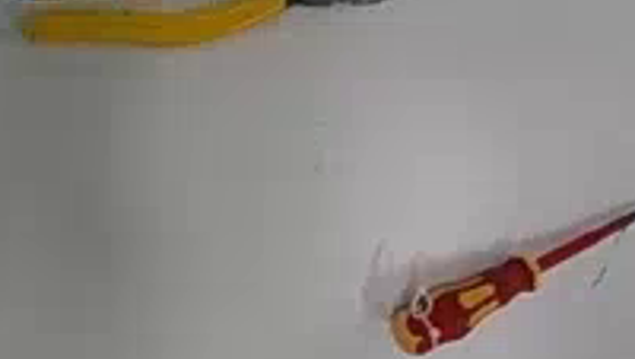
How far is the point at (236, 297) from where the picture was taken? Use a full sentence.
The point at (236, 297) appears at a camera distance of 14.3 inches.

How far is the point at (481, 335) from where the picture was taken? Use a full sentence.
The point at (481, 335) appears at a camera distance of 18.2 inches.

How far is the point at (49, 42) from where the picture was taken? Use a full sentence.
The point at (49, 42) appears at a camera distance of 10.2 inches.

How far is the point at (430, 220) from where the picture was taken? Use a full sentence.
The point at (430, 220) appears at a camera distance of 15.3 inches.

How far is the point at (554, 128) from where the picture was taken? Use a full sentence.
The point at (554, 128) appears at a camera distance of 15.4 inches.

